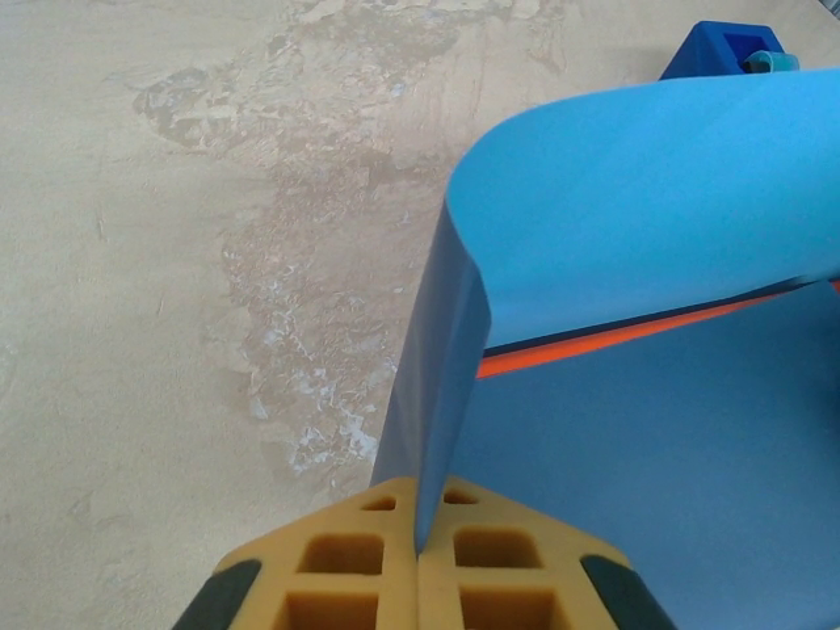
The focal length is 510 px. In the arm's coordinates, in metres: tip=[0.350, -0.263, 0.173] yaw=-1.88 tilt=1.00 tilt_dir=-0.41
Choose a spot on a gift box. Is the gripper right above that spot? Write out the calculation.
Gift box: pixel (617, 344)
Where the gripper would land: (419, 498)
Offset right in the picture: about 0.056 m
Offset up in the picture: about 0.044 m
Picture right, in the arm's axes = (cos(yaw), sin(yaw)) = (cos(-1.88), sin(-1.88)) = (-0.304, -0.953)
Picture up, in the arm's axes = (-sin(yaw), cos(yaw)) = (0.953, -0.304)
Move = offset right * picture right + offset up * picture up = 0.056 * (-0.304, -0.953) + 0.044 * (0.953, -0.304) = (0.025, -0.067) m
Goal = tip + move = (0.350, -0.263) + (0.025, -0.067) = (0.375, -0.330) m
Distance to move = sqrt(0.025^2 + (-0.067)^2) = 0.072 m
Lined up (within 0.02 m)? 0.072 >= 0.02, so no
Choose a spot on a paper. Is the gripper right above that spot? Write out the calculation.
Paper: pixel (630, 197)
Where the gripper would land: (419, 498)
Offset right in the picture: about 0.043 m
Offset up in the picture: about 0.061 m
Picture right, in the arm's axes = (cos(yaw), sin(yaw)) = (cos(-1.88), sin(-1.88)) = (-0.304, -0.953)
Picture up, in the arm's axes = (-sin(yaw), cos(yaw)) = (0.953, -0.304)
Move = offset right * picture right + offset up * picture up = 0.043 * (-0.304, -0.953) + 0.061 * (0.953, -0.304) = (0.045, -0.060) m
Goal = tip + move = (0.350, -0.263) + (0.045, -0.060) = (0.395, -0.323) m
Distance to move = sqrt(0.045^2 + (-0.060)^2) = 0.075 m
Lined up (within 0.02 m)? 0.075 >= 0.02, so no
